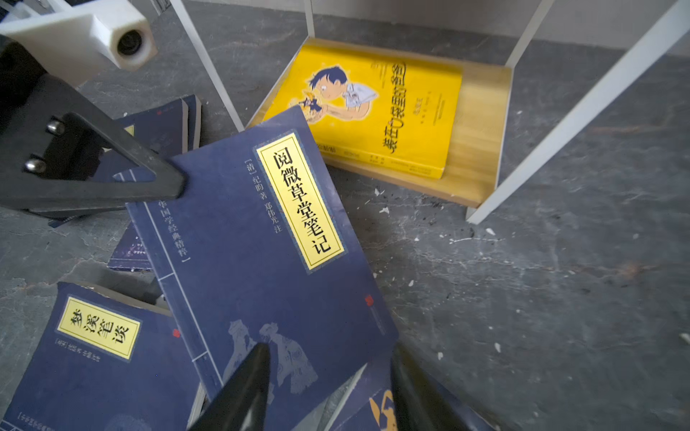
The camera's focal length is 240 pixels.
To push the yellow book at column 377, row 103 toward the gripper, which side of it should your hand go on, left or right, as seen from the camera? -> Right.
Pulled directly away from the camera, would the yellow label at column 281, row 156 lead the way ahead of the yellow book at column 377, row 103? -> No.
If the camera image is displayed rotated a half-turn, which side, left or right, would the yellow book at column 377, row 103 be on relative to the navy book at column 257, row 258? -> Left.
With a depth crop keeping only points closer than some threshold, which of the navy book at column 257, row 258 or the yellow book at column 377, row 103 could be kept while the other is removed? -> The navy book.
